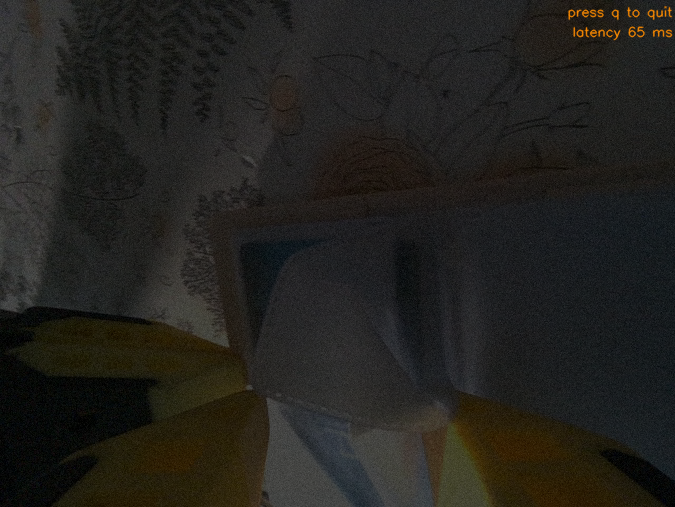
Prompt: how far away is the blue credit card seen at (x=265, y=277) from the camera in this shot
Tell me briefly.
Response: I'd estimate 5.0 in.

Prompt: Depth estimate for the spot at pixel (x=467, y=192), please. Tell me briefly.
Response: About 3.7 in.

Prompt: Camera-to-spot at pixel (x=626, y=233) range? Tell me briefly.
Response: Around 3.1 in.

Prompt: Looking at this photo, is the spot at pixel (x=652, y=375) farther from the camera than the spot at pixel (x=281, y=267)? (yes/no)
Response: No.

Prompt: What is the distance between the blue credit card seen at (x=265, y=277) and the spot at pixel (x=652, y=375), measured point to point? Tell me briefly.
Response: Just about 3.8 in.

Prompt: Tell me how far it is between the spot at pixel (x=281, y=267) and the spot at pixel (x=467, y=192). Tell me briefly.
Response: Around 2.2 in, point to point.

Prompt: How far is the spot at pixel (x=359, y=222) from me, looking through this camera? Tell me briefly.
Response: 4.3 in or so.

